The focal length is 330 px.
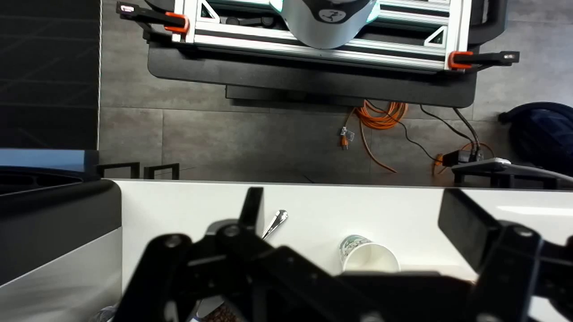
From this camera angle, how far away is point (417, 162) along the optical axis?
1420mm

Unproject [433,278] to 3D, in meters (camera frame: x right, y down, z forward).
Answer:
(0.042, 0.034, 0.095)

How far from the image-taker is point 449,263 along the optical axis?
22.89 inches

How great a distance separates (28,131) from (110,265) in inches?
39.32

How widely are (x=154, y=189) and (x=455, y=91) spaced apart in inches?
19.60

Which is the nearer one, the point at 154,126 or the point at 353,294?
the point at 353,294

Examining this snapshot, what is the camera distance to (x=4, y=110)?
1178 millimetres

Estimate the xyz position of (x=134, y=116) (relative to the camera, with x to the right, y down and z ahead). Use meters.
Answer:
(-0.628, -0.186, 1.340)

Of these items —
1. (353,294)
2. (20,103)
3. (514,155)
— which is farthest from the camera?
(514,155)

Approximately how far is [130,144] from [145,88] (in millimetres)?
236

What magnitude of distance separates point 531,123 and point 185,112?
1391mm

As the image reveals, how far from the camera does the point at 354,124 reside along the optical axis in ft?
4.58

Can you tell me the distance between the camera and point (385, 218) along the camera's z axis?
574 millimetres

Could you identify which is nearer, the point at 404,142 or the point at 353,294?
the point at 353,294

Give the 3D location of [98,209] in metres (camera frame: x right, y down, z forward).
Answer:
(-0.266, 0.067, 0.459)

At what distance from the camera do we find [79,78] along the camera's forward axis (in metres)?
1.22

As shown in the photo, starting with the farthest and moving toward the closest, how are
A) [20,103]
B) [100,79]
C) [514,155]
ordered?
[514,155]
[100,79]
[20,103]

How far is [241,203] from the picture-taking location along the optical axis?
545 mm

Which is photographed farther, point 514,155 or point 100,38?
point 514,155

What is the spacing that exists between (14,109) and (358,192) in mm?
1286

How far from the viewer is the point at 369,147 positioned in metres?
1.41

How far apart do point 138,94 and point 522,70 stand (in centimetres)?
166.1

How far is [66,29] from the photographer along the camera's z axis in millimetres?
1207
